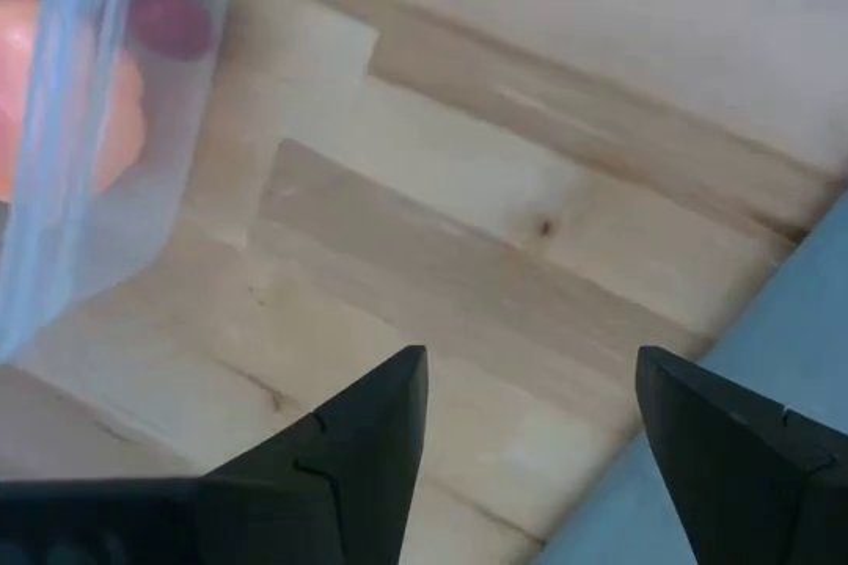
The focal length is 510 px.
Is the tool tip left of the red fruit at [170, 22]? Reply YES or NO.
NO

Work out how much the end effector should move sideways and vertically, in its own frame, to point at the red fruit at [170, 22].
4.6 in left and 3.0 in up

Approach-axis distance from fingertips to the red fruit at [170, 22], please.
3.4 in

